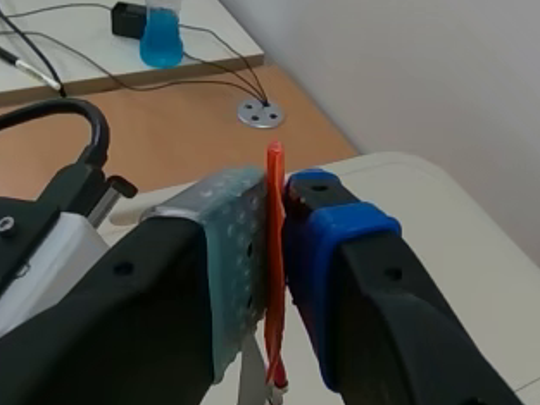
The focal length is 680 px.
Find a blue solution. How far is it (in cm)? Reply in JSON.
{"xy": [163, 45], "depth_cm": 106.8}
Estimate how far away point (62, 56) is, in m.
1.043
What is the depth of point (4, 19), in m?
1.079
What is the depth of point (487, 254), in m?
0.604
